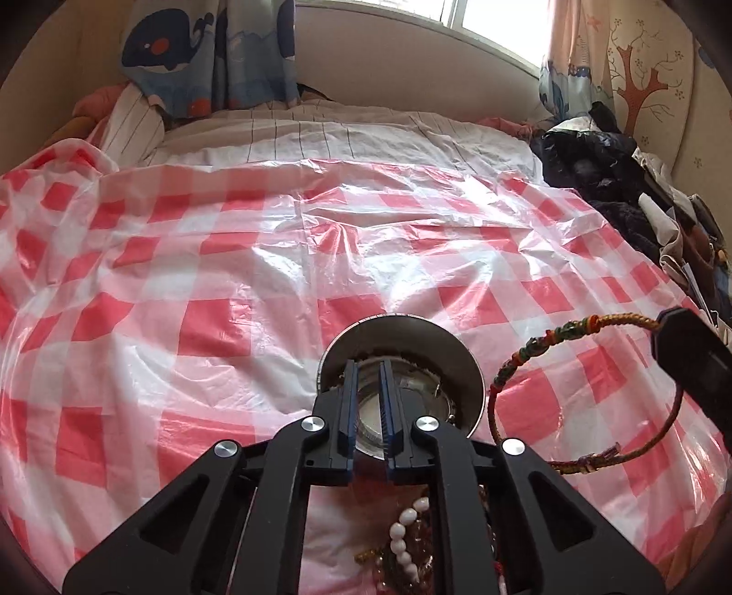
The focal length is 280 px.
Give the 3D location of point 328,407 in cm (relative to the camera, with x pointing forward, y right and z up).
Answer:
(9.1, -1.2, -3.7)

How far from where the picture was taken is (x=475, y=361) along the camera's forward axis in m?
0.16

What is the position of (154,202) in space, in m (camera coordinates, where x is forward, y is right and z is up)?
(0.304, -0.298, 0.137)

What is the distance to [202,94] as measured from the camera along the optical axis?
0.50 meters

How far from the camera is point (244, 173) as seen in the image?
1.134ft

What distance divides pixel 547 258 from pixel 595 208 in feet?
1.31

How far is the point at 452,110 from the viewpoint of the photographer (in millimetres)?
861

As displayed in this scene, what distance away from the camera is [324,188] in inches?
15.16

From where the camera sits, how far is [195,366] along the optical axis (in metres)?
0.16

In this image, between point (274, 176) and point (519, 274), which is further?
point (274, 176)

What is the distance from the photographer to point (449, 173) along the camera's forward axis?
502 mm

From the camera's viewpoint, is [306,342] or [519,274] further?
[519,274]

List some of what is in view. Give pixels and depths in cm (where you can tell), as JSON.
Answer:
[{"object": "round metal bowl", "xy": [458, 362], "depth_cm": 17.5}, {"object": "braided cord bracelet", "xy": [540, 348]}, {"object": "striped white duvet", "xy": [320, 133], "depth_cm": 53.8}, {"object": "red-and-white checked plastic sheet", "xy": [229, 284], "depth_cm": 22.1}]

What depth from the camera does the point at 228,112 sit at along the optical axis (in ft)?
1.82

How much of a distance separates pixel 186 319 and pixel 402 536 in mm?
205

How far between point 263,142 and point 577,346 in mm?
650

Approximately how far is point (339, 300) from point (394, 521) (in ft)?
0.57
